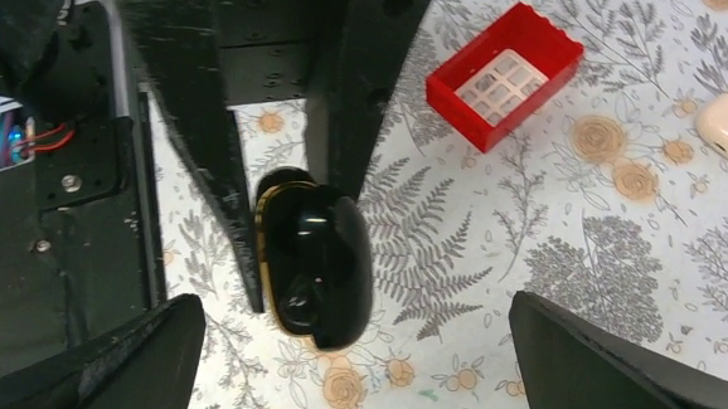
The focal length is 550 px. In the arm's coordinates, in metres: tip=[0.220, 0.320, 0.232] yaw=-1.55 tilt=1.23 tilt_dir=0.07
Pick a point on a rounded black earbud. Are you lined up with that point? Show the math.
Rounded black earbud: pixel (311, 223)
Spot straight below the gripper: (363, 317)
Offset right in the picture ≈ -0.012 m
Offset up in the picture ≈ 0.024 m
Picture right, in the arm's axes = (cos(yaw), sin(yaw)) = (cos(-1.55), sin(-1.55)) = (0.021, -1.000)
Picture up, in the arm's axes = (-sin(yaw), cos(yaw)) = (1.000, 0.021)
Move = offset right × picture right + offset up × picture up = -0.012 × (0.021, -1.000) + 0.024 × (1.000, 0.021) = (0.024, 0.013) m
New position = tip + move = (0.220, 0.320) + (0.024, 0.013) = (0.244, 0.333) m
Length of the move = √(0.024² + 0.013²) = 0.027 m
Lined up (within 0.02 m)? 0.027 ≥ 0.02, so no
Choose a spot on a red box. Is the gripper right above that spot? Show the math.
Red box: pixel (522, 43)
Spot straight below the gripper: (363, 317)
Offset right in the picture ≈ 0.099 m
Offset up in the picture ≈ 0.249 m
Picture right, in the arm's axes = (cos(yaw), sin(yaw)) = (cos(-1.55), sin(-1.55)) = (0.021, -1.000)
Picture up, in the arm's axes = (-sin(yaw), cos(yaw)) = (1.000, 0.021)
Move = offset right × picture right + offset up × picture up = 0.099 × (0.021, -1.000) + 0.249 × (1.000, 0.021) = (0.251, -0.094) m
New position = tip + move = (0.220, 0.320) + (0.251, -0.094) = (0.471, 0.226) m
Length of the move = √(0.251² + (-0.094)²) = 0.268 m
Lined up (within 0.02 m)? 0.268 ≥ 0.02, so no
